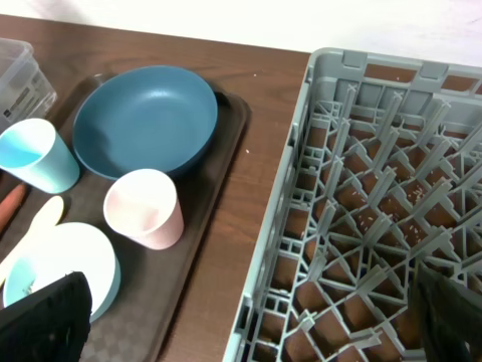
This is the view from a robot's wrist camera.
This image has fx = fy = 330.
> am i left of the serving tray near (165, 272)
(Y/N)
N
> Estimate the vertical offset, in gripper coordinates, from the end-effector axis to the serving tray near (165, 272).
19.0 cm down
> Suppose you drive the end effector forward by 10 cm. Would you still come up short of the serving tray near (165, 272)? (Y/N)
Y
